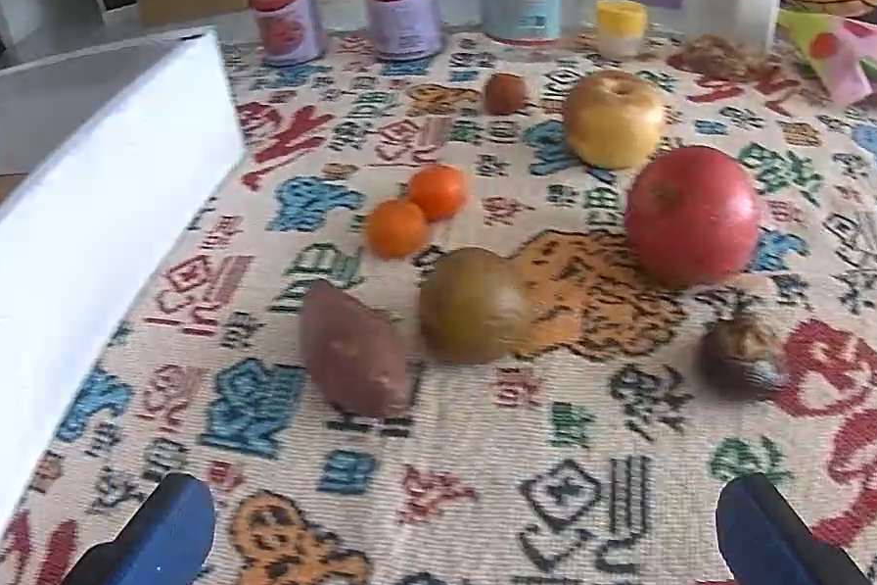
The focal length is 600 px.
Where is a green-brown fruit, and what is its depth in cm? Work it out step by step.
Position in the image: (478, 308)
Edges: (462, 248), (484, 363)
Span in the image = √((484 - 462)² + (363 - 248)²) = 117 px
Physical span ≈ 4.8 cm
Depth = focal length · physical span / span in the image = 600 · 4.8 / 117 = 24.6 cm
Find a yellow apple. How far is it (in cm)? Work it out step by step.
Position in the image: (615, 119)
Edges: (565, 104), (662, 137)
Span in the image = √((662 - 565)² + (137 - 104)²) = 102 px
Physical span ≈ 6.2 cm
Depth = focal length · physical span / span in the image = 600 · 6.2 / 102 = 36.5 cm
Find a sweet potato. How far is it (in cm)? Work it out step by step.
Position in the image: (355, 352)
Edges: (356, 298), (356, 415)
Span in the image = 415 - 298 = 117 px
Physical span ≈ 4.8 cm
Depth = focal length · physical span / span in the image = 600 · 4.8 / 117 = 24.6 cm
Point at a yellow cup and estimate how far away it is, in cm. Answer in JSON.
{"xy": [622, 25], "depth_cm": 47.0}
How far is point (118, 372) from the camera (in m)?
0.272
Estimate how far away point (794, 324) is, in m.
0.262
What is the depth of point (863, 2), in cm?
138.4
